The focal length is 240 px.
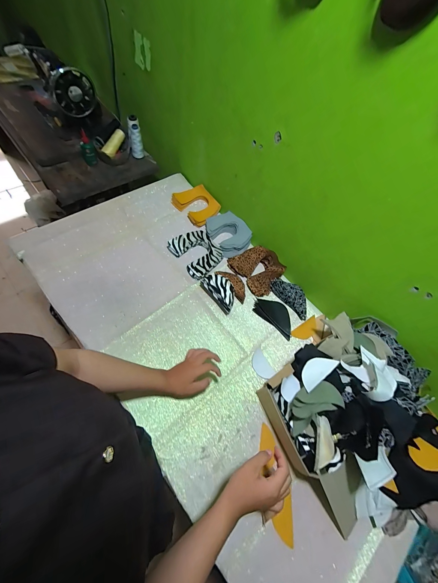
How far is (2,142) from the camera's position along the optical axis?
1.762m

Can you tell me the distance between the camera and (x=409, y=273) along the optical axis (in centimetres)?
50.6

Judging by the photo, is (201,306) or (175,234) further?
(175,234)

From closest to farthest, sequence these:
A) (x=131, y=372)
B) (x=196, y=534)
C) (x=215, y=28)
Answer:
(x=196, y=534)
(x=131, y=372)
(x=215, y=28)

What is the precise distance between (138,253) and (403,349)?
76.5 cm

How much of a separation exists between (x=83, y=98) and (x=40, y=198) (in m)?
0.828

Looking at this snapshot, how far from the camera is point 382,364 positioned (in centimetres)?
56.8

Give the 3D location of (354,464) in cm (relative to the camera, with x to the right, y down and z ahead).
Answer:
(29.8, 38.1, 53.2)

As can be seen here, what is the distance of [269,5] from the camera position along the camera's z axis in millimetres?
454

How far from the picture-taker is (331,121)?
0.489m

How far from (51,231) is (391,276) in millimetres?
905

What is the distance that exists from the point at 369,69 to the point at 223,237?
0.534 meters

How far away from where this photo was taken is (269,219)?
0.758 m

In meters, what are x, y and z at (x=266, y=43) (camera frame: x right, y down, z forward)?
(0.094, -0.493, 0.481)

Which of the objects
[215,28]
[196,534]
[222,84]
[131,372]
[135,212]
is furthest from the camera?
[135,212]

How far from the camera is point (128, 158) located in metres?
0.911

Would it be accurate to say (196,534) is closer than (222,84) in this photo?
Yes

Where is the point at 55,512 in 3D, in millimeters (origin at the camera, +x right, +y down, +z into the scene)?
(-134, 180, 197)

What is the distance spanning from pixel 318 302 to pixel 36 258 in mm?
835

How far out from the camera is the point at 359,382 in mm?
531

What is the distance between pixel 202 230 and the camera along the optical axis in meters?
0.812

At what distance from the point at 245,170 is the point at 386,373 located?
2.090 feet
